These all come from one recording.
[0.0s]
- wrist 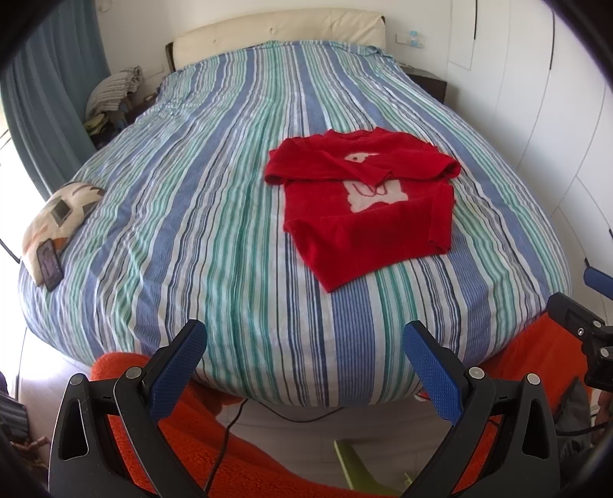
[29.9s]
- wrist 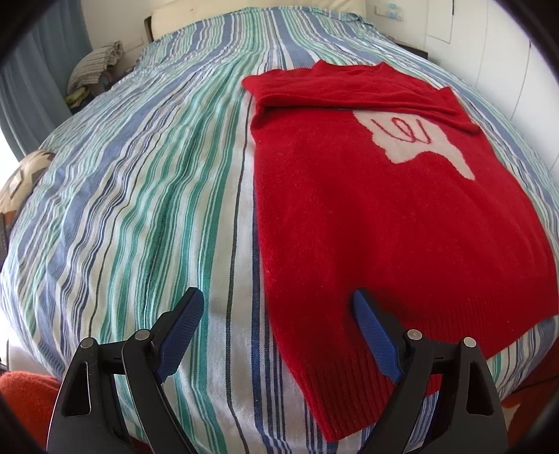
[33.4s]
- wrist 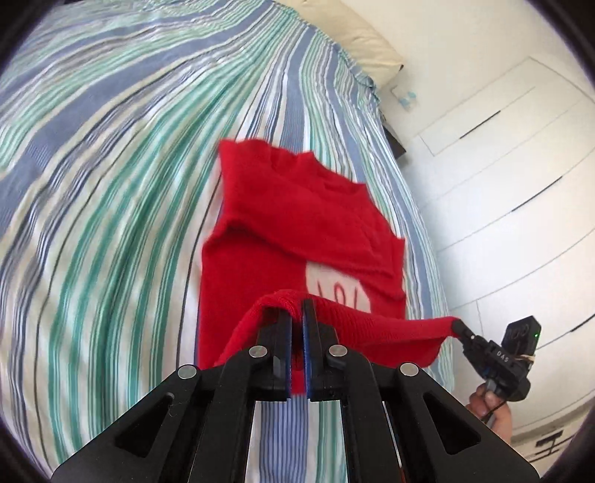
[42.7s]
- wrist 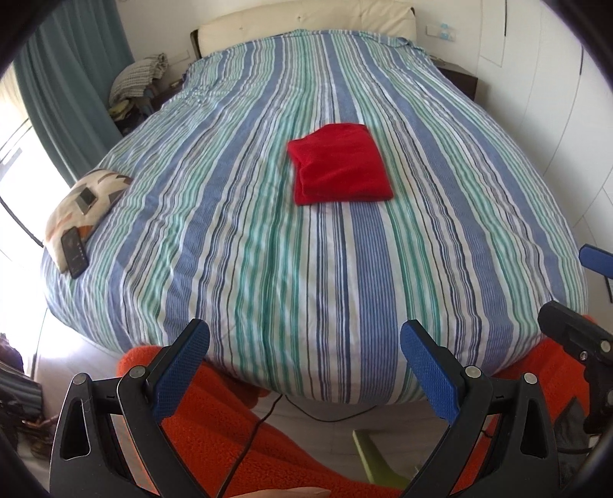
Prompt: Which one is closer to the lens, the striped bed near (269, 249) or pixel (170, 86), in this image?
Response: I'd say the striped bed near (269, 249).

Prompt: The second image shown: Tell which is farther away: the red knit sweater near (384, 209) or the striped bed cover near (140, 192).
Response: I'd go with the striped bed cover.

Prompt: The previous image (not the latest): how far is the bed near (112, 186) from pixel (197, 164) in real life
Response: They're about 4.1 inches apart.

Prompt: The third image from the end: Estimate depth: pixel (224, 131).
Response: It's 8.7 inches away.

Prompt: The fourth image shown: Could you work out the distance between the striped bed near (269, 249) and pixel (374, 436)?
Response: Around 28.0 inches, point to point.

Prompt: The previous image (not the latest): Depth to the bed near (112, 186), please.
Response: Approximately 6.2 inches.

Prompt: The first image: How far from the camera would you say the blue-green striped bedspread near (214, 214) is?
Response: Around 15.7 inches.

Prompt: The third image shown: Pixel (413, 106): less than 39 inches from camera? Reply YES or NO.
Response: NO.

